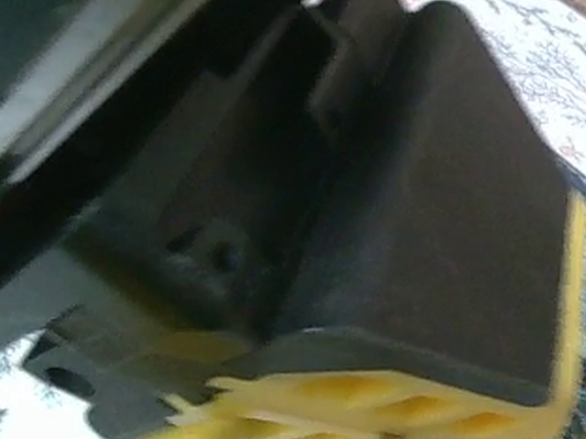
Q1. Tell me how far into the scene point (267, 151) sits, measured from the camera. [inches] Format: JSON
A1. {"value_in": 3.4}

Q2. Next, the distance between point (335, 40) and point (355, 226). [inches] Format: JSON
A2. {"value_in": 1.0}

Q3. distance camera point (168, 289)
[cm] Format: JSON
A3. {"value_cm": 7.5}

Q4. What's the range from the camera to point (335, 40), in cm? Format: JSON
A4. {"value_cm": 9.1}

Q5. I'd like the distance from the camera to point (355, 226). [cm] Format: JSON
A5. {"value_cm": 7.9}

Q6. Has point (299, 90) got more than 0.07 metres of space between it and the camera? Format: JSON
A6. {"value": true}

